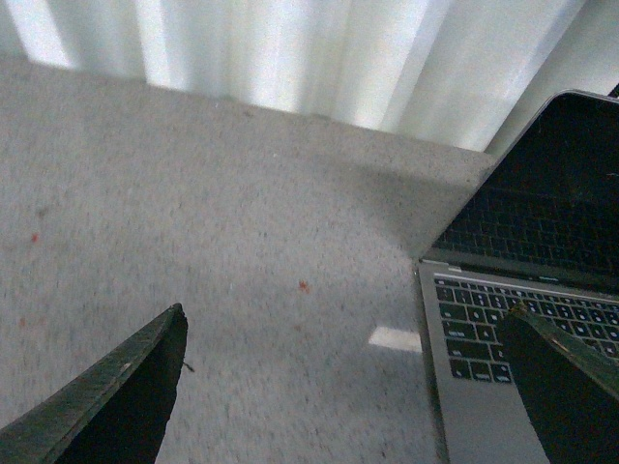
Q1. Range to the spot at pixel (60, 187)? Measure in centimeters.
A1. Roughly 37.1 centimeters from the viewpoint.

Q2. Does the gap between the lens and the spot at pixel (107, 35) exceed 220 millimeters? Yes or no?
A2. Yes

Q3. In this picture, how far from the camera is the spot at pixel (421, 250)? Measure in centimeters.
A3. The spot at pixel (421, 250) sits about 41.4 centimeters away.

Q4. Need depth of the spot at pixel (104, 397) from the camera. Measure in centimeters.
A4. Depth: 6.6 centimeters.

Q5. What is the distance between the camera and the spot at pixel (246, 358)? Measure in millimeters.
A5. Somewhere near 300 millimeters.

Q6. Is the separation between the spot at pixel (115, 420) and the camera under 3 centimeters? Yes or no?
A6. No

